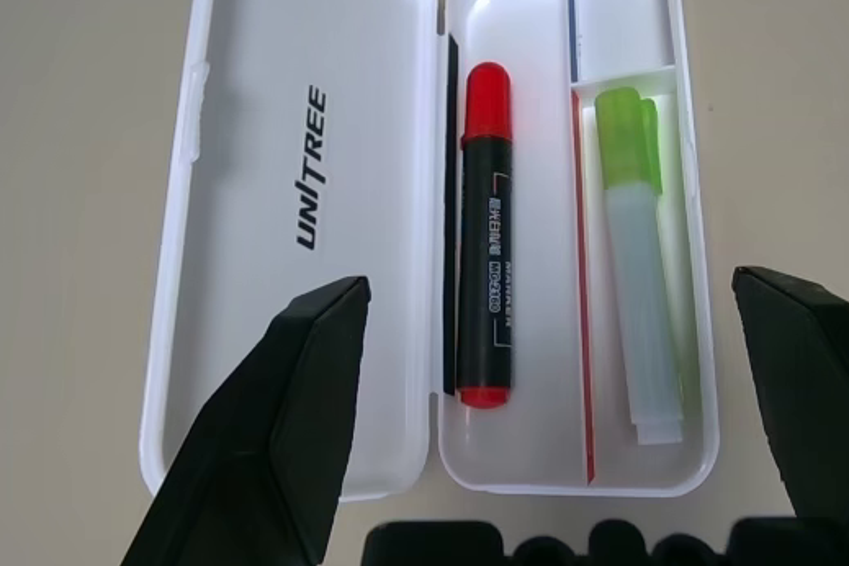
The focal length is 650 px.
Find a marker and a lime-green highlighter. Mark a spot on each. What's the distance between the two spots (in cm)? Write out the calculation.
Marker: at (483, 329), depth ≈ 20.3 cm
Lime-green highlighter: at (625, 116), depth ≈ 20.2 cm
Gap in the image plane ≈ 8.0 cm
Depth gap = 20.3 - 20.2 = 0.1 cm
Straight-line distance = √(gap in the image plane² + depth gap²) = √(8.0² + 0.1²) = 8.0 cm
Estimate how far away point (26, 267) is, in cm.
29.3
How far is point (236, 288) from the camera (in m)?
0.17
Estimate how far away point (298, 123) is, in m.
0.19
